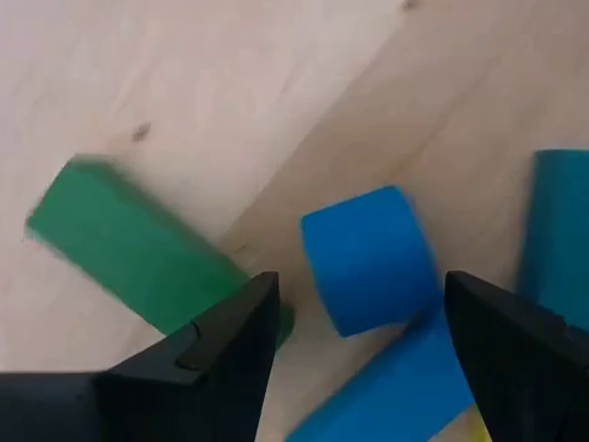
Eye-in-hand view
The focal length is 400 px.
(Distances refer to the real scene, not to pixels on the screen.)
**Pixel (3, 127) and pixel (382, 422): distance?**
141 millimeters.

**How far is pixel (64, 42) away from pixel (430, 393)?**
144 millimeters.

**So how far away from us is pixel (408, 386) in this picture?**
111 millimeters.

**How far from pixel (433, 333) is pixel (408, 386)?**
17 millimeters.

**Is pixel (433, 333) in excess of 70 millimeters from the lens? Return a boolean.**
True

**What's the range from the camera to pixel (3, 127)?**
121 millimeters.

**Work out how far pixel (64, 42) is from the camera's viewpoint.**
116 millimeters.

